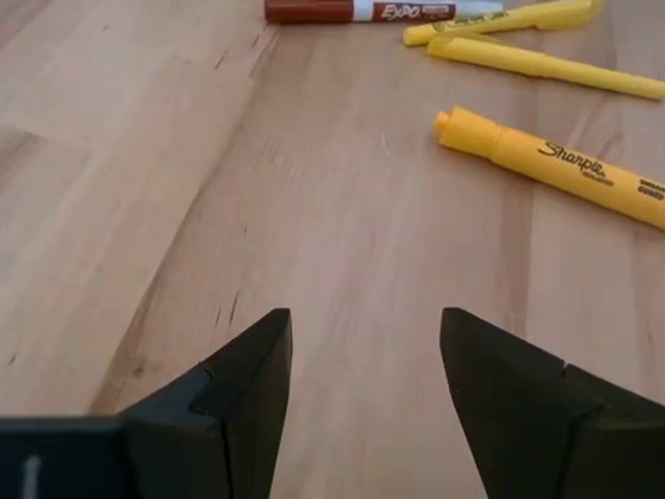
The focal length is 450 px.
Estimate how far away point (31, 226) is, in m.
0.17
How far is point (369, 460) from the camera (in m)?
0.14
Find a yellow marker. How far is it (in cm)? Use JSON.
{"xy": [632, 194], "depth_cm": 19.6}
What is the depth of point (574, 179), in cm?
19.9
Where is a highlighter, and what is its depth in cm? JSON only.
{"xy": [481, 50], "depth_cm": 23.6}
